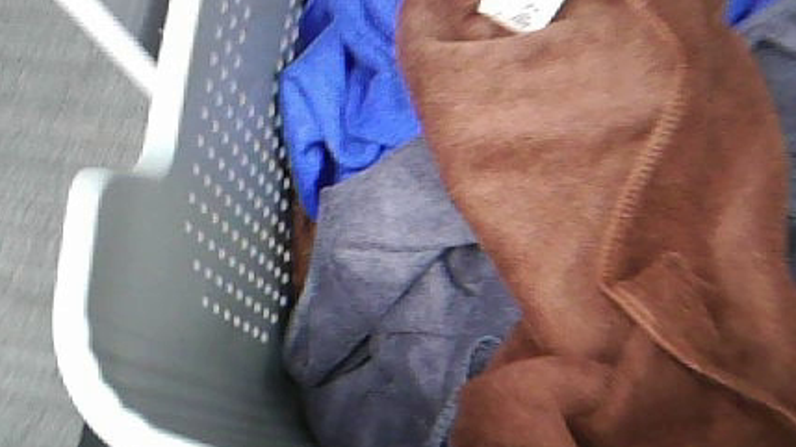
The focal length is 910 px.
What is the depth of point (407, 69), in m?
0.34
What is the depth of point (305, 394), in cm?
39.1
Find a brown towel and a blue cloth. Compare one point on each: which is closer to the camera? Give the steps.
Brown towel: at (609, 151), depth ~ 31.7 cm
Blue cloth: at (346, 99), depth ~ 37.9 cm
Depths: 31.7 < 37.9
Closer to the camera: brown towel
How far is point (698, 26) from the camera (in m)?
0.33
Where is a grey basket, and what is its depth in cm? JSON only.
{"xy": [171, 303], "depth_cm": 29.4}
